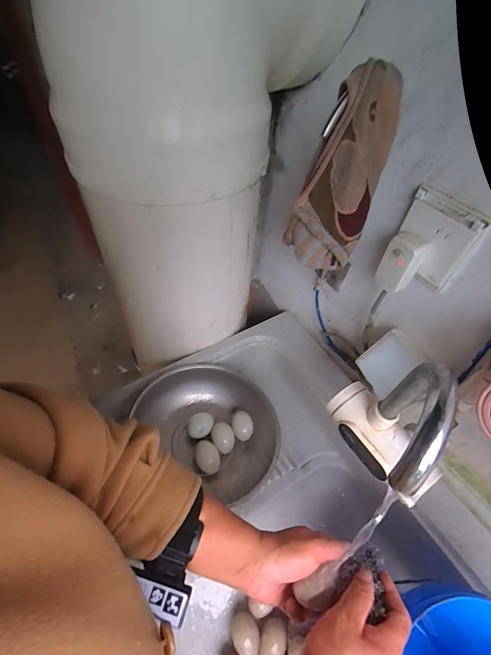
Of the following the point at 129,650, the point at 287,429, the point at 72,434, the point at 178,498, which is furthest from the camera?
the point at 287,429

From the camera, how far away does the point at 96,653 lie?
173mm

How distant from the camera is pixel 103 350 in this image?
4.960 feet

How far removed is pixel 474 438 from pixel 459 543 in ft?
0.55

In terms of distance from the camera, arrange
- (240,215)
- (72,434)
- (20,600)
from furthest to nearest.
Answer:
(240,215)
(72,434)
(20,600)

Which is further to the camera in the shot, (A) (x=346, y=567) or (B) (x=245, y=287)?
(B) (x=245, y=287)

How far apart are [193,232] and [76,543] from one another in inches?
16.10

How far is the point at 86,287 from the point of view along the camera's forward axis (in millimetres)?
1698

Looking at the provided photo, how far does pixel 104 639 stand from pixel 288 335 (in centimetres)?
59.1

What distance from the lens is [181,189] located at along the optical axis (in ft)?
1.32

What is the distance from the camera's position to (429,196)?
387 mm

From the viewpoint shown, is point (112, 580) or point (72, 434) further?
point (72, 434)

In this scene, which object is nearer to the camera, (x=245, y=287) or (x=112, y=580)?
(x=112, y=580)

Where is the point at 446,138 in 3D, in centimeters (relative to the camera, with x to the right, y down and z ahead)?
(23.4, -21.9, 36.0)

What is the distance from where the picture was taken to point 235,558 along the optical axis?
1.022 feet

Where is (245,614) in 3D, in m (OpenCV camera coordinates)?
(0.000, 0.516, 0.557)

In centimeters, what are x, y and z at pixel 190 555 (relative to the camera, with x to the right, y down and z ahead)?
(-5.3, 21.9, 29.9)

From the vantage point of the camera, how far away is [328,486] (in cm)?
64.0

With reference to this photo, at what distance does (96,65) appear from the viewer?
432mm

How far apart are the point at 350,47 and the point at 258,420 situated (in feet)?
2.02

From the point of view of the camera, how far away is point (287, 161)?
59.7cm

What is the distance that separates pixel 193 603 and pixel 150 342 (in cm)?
50.6

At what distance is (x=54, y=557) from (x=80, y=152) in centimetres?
43.0
